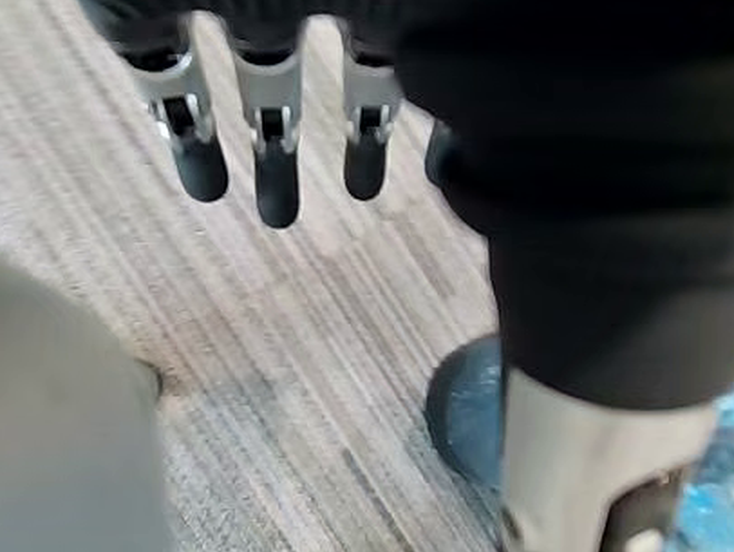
<question>What's the depth to pixel column 664, row 516?</question>
<answer>About 7.0 centimeters</answer>
<question>What's the depth to pixel column 434, row 227?</question>
<answer>About 72.1 centimeters</answer>
<question>What's the depth to pixel column 190, row 299?</question>
<answer>About 58.6 centimeters</answer>
<question>What's the depth to pixel column 181, row 58?</question>
<answer>About 11.8 centimeters</answer>
<question>What's the depth to pixel column 178, row 256?</question>
<answer>About 59.3 centimeters</answer>
